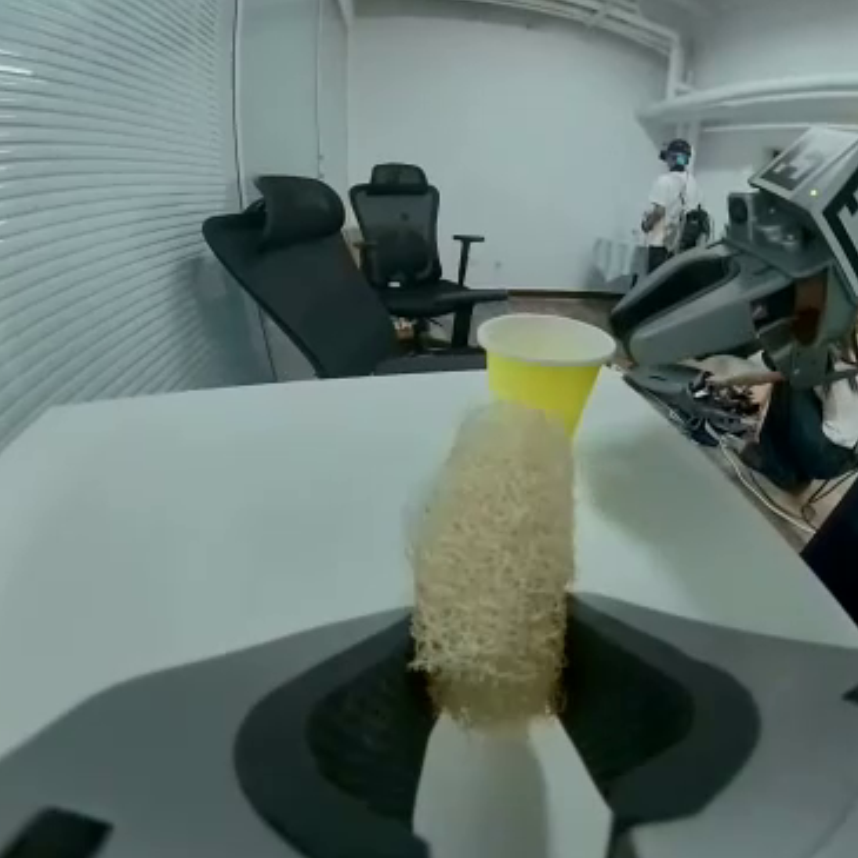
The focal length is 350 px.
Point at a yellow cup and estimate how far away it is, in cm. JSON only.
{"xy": [523, 358], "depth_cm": 17.1}
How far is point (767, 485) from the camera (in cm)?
121.3
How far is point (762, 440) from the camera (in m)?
1.288
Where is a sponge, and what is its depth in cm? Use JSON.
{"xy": [497, 675], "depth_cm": 7.1}
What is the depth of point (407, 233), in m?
1.848
